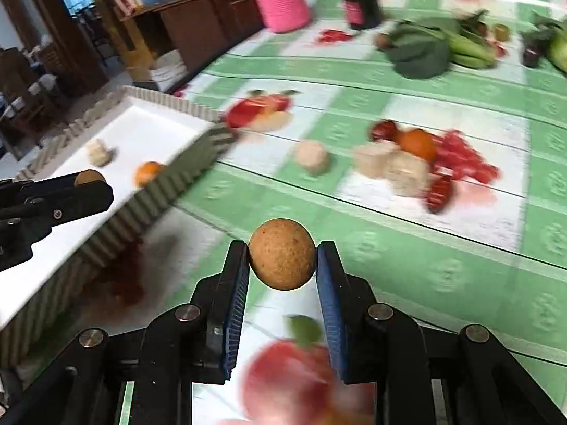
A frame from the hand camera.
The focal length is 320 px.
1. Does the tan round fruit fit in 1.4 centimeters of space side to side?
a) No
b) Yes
a
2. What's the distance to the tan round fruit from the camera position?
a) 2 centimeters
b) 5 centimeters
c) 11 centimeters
c
